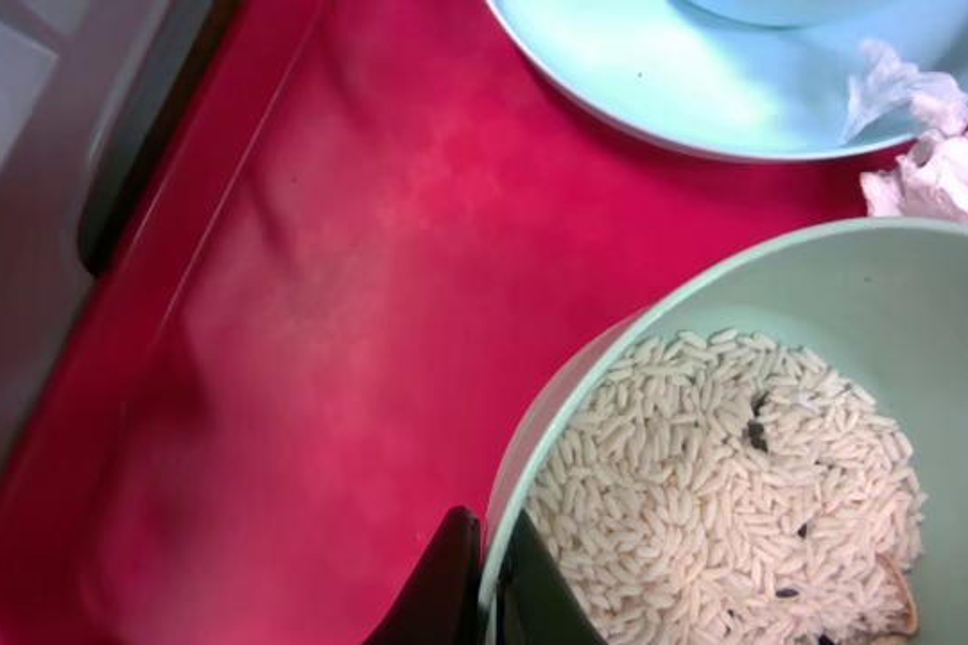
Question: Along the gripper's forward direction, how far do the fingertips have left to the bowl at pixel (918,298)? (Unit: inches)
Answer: 0.9in

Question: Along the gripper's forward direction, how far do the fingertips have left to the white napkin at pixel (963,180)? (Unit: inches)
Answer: 2.7in

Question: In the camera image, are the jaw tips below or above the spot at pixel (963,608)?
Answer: above

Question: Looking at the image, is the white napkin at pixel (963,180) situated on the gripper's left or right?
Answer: right

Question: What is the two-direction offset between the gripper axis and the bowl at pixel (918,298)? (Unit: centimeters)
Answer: 7.7cm right / 3.2cm up

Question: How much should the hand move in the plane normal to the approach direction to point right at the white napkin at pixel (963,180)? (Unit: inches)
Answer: 4.5in right / 1.7in up

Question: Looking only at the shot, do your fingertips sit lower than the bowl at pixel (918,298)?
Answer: yes

